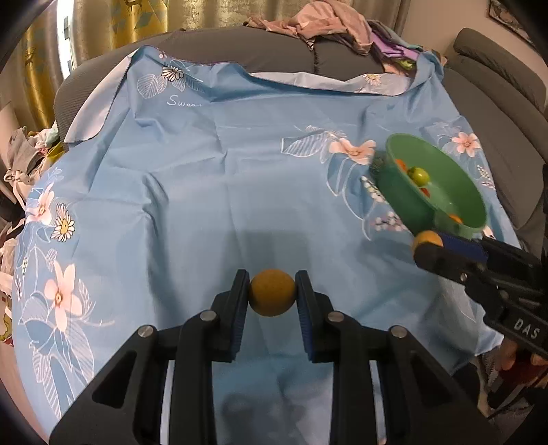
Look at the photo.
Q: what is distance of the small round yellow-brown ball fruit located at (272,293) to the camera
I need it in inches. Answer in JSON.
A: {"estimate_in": 4.1}
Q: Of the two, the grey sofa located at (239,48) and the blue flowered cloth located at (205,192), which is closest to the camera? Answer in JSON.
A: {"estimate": "blue flowered cloth"}
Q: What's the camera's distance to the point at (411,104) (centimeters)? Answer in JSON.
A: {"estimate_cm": 52.2}
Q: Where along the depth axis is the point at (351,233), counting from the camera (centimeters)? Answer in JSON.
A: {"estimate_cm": 24.6}
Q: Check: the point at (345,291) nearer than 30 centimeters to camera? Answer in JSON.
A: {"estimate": true}
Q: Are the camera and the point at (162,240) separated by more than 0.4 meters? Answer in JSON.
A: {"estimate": false}
